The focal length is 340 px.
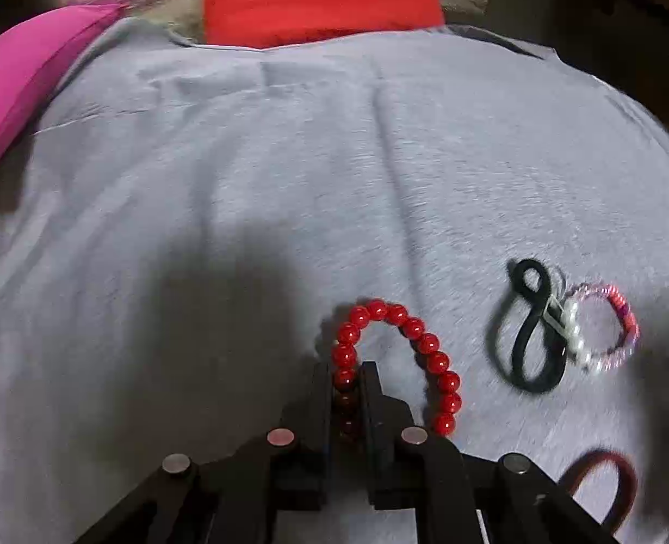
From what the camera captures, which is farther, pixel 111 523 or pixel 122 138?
pixel 122 138

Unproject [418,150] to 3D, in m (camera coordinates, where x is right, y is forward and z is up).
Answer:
(0.055, 0.206, 0.080)

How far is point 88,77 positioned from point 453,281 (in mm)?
428

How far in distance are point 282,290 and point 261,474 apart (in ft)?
0.336

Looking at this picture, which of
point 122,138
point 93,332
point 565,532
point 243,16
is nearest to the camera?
point 565,532

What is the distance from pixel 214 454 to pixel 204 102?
29.1 cm

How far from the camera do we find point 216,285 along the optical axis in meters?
0.163

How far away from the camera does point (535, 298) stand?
0.136 meters

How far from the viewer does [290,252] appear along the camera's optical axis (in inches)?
6.65

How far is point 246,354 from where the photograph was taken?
14.2cm

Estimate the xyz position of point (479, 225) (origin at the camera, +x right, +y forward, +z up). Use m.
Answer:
(0.079, 0.170, 0.026)

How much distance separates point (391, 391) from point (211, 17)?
57.1 centimetres

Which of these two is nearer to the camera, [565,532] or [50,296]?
[565,532]

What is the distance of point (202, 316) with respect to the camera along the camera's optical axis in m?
0.154

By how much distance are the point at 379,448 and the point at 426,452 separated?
1.1cm

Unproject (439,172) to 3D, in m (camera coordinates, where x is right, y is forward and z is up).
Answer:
(0.064, 0.193, 0.062)

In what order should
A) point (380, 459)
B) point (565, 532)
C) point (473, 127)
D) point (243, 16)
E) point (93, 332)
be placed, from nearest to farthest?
point (565, 532), point (380, 459), point (93, 332), point (473, 127), point (243, 16)

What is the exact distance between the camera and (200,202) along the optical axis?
0.197m

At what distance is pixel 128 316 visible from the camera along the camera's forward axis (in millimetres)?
158

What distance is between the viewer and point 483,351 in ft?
0.435

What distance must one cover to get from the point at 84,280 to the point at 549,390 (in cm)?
27.0

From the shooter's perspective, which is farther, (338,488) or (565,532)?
(338,488)

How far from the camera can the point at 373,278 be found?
6.19 inches
